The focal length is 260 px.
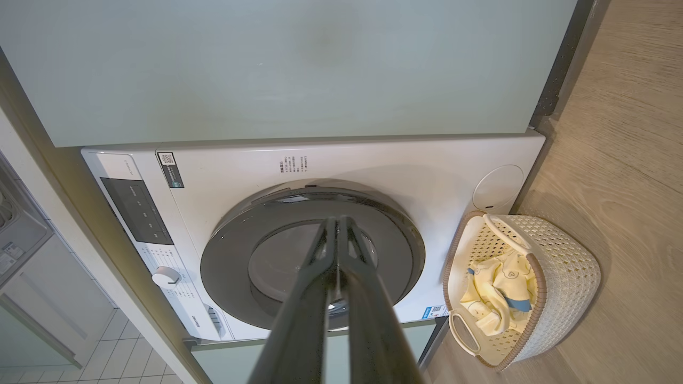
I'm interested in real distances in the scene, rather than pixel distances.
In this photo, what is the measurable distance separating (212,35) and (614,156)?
1.950 feet

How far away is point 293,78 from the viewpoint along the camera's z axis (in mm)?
351

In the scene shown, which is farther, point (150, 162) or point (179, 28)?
point (150, 162)

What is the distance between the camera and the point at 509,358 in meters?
0.42

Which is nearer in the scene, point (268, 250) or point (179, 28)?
point (179, 28)

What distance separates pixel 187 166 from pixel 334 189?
0.754ft

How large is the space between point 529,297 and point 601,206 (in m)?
0.19

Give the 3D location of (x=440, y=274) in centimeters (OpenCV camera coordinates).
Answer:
(25.6, 21.2, 66.2)

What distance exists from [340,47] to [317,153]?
156 millimetres

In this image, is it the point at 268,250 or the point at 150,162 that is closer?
the point at 150,162

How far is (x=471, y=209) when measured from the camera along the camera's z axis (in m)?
0.54

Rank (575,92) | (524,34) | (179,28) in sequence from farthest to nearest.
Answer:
(575,92) → (524,34) → (179,28)

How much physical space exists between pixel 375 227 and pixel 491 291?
239 mm

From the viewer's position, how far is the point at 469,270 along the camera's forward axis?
576 millimetres

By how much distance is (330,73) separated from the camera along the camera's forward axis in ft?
1.16

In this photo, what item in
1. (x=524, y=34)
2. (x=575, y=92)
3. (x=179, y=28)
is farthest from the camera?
(x=575, y=92)

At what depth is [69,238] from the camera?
1.692 ft

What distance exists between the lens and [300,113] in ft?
1.24

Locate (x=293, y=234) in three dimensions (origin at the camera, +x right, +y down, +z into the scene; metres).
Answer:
(-0.093, 0.087, 0.525)

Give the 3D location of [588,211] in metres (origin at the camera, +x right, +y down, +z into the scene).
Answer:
(0.417, 0.033, 0.422)

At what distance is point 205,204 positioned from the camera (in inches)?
17.41

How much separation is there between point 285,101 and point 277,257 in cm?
33.8

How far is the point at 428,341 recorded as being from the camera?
0.88m
